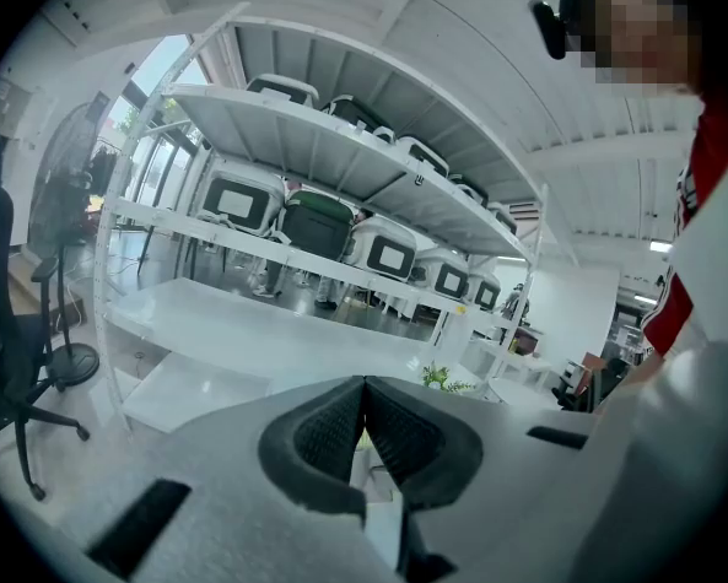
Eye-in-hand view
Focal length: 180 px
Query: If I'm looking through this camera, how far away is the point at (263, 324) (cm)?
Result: About 80.3 cm
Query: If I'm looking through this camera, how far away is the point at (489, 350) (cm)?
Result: About 153.0 cm
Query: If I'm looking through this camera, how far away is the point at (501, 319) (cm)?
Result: About 89.2 cm
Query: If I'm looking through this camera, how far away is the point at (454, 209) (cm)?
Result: About 74.4 cm
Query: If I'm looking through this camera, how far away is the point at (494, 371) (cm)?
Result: About 102.0 cm
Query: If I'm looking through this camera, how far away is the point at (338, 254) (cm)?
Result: About 75.5 cm
